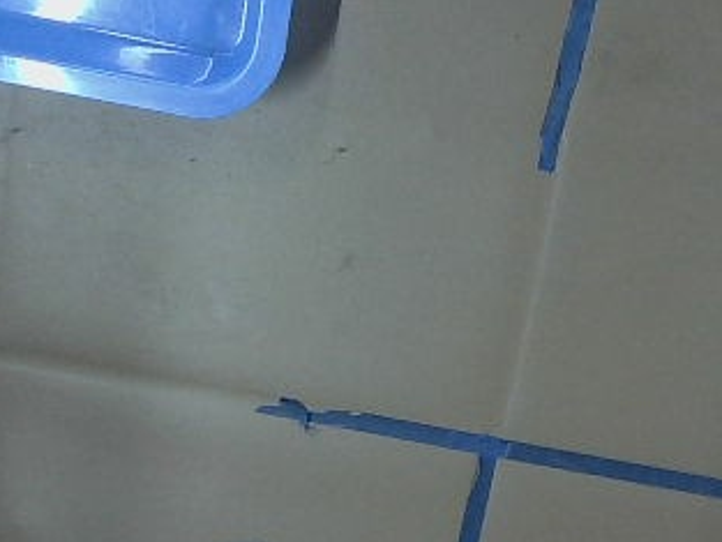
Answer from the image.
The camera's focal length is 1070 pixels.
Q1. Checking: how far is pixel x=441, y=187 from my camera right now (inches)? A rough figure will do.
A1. Roughly 19 in from the viewpoint.

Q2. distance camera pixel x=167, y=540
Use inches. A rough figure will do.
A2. The depth is 22 in.

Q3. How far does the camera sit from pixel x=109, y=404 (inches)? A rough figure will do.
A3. About 21 in from the camera.

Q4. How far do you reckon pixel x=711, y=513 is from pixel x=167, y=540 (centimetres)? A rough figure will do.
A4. roughly 27 cm

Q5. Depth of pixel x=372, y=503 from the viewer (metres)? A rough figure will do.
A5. Roughly 0.53 m.

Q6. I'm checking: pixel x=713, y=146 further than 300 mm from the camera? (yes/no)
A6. Yes

